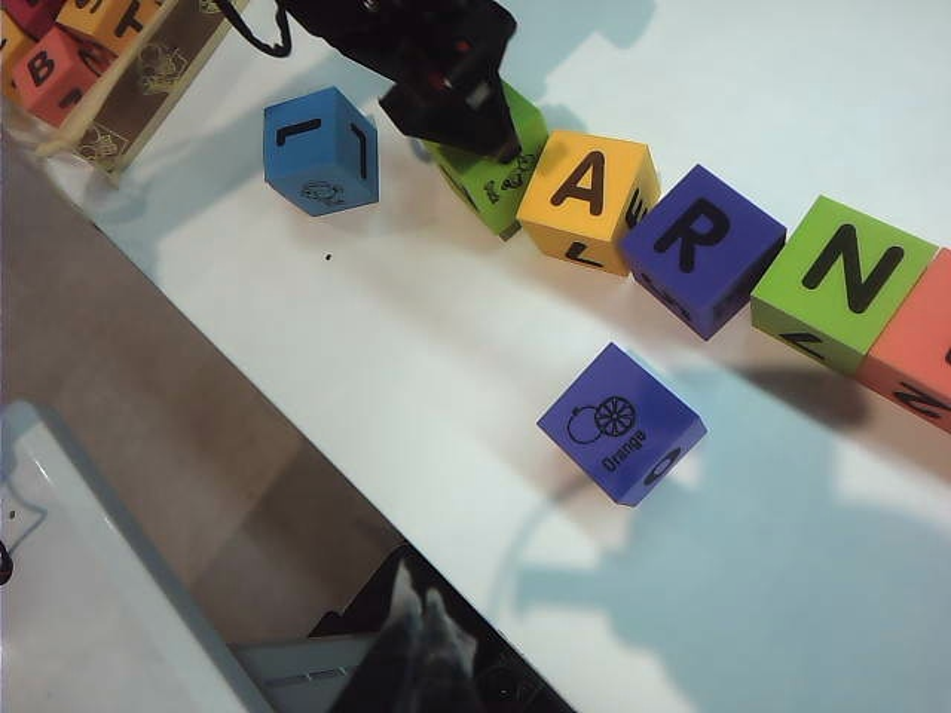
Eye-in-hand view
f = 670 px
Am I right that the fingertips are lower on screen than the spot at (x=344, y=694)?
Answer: No.
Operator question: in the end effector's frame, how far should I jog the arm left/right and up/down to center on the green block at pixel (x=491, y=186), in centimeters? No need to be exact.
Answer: It's 1 cm right and 3 cm down in the gripper's frame.
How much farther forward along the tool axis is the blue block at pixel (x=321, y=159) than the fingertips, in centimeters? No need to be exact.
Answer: About 34 cm, forward only.
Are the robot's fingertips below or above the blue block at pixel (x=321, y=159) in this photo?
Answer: The robot's fingertips appear below the blue block at pixel (x=321, y=159) in the photo.
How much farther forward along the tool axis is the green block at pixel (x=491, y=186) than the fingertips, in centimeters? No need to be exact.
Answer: About 29 cm, forward only.
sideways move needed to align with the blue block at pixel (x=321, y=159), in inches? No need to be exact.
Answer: 4 in left or so.
